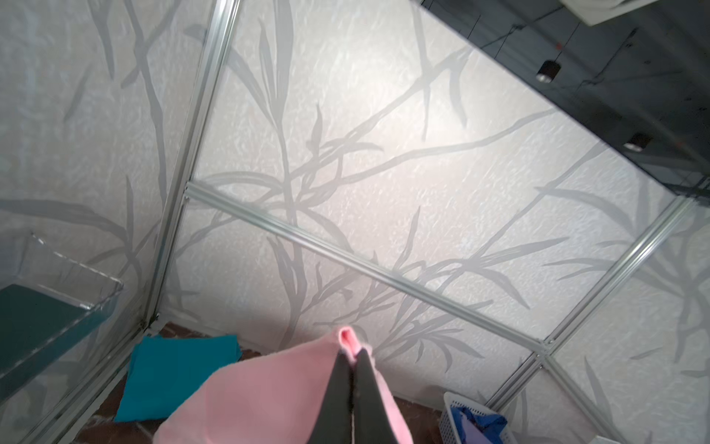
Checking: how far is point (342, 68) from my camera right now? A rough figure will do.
547 mm
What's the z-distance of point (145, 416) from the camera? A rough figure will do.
505 mm
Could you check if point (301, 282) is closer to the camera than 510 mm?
No
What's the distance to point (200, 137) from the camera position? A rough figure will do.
573 mm
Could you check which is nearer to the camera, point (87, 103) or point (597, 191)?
Point (87, 103)
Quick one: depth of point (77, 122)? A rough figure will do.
325 mm
